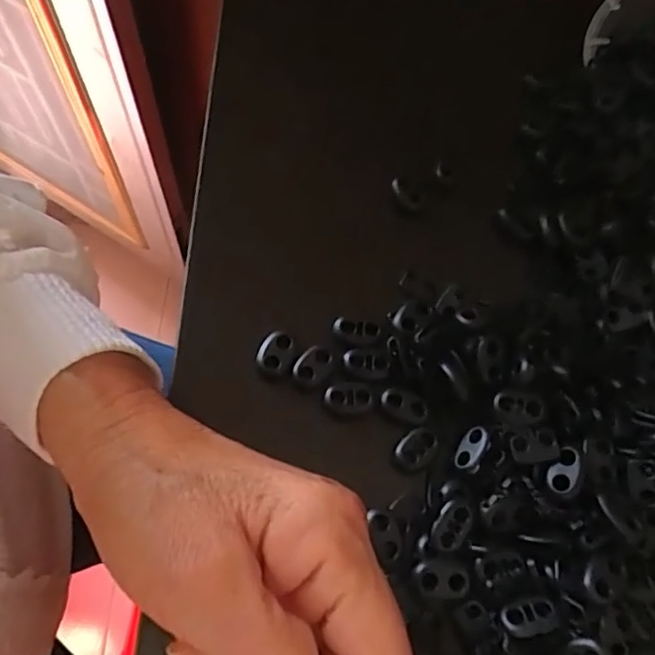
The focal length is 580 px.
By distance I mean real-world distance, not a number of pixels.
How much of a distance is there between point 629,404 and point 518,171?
133 mm

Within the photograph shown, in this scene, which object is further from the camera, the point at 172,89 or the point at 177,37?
the point at 172,89

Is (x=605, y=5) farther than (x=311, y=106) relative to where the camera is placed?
No

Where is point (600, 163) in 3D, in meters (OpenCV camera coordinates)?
(0.135, -0.081, 0.287)

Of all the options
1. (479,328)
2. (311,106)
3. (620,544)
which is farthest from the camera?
(311,106)

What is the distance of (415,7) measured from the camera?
1.137 feet

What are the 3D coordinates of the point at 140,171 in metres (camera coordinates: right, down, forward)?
(-0.220, -0.184, 0.682)

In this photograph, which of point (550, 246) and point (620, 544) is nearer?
point (620, 544)

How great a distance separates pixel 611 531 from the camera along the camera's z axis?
8.48 inches

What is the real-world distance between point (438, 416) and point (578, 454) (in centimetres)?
5.5

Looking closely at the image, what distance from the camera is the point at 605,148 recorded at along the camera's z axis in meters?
0.29

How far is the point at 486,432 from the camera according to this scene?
0.23 meters

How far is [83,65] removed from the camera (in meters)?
0.56

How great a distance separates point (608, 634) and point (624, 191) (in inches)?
7.51

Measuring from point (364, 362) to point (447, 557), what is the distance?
0.270ft

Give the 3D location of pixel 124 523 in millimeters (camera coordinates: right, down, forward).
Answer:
(-55, 53, 156)

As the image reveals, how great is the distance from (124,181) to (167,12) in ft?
0.73

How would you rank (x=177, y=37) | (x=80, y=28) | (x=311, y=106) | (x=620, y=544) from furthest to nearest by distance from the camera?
(x=177, y=37) > (x=80, y=28) > (x=311, y=106) > (x=620, y=544)

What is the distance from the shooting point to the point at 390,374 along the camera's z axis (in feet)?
0.80

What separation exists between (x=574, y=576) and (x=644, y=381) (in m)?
0.09

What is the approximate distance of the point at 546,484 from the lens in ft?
0.74

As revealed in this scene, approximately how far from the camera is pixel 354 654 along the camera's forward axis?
153 millimetres

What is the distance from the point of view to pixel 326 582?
0.15 m
